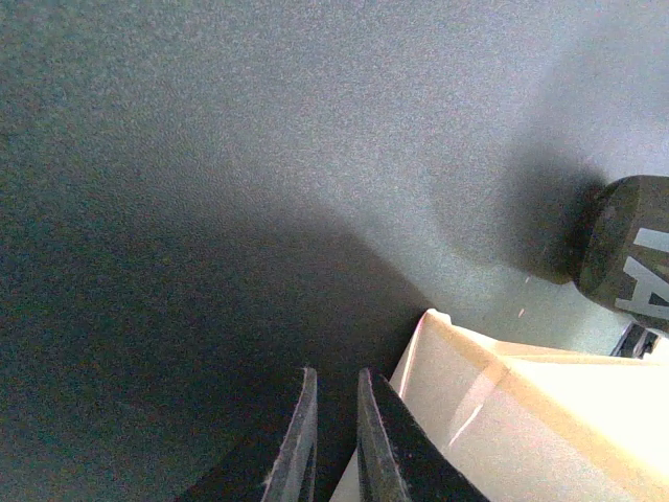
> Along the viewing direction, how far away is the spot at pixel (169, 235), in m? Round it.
0.07 meters
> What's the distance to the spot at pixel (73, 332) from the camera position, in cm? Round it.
6 centimeters
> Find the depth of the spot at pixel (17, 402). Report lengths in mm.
62 millimeters
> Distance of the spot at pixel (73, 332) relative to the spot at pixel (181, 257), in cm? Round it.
2 centimeters
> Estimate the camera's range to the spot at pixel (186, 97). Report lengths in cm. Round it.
6 centimeters
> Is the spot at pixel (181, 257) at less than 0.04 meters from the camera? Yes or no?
No
